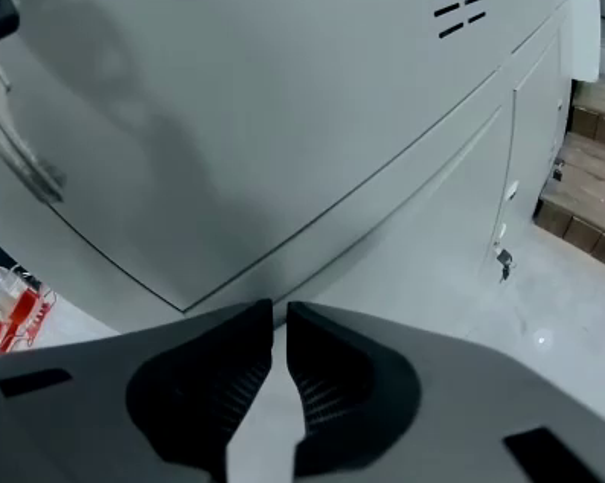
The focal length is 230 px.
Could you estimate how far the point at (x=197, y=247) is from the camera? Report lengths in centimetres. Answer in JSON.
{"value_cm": 10.5}
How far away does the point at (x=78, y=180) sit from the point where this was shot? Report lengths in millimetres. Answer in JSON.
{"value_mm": 67}
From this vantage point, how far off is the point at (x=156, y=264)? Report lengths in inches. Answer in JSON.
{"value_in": 4.0}
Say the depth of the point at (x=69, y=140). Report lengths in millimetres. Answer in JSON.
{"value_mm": 57}
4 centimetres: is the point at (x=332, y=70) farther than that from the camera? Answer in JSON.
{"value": true}
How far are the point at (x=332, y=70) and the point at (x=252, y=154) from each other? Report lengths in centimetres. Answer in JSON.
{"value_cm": 5.5}
